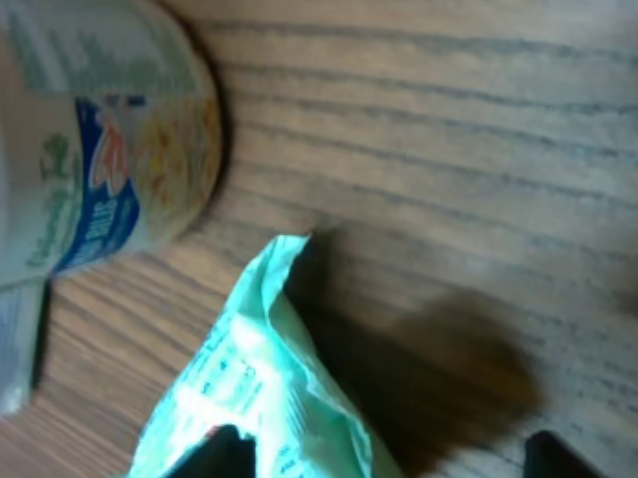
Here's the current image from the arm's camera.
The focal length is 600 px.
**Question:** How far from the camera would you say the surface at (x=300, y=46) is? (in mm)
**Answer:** 137 millimetres

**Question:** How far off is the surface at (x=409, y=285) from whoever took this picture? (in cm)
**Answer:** 13.5 centimetres

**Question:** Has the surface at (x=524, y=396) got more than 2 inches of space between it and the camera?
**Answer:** yes

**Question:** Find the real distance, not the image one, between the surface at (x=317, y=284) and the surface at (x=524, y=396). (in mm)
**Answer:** 56 millimetres

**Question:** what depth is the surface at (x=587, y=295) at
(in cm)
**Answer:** 11.3 centimetres

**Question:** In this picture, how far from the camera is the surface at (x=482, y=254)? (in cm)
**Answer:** 12.3 centimetres

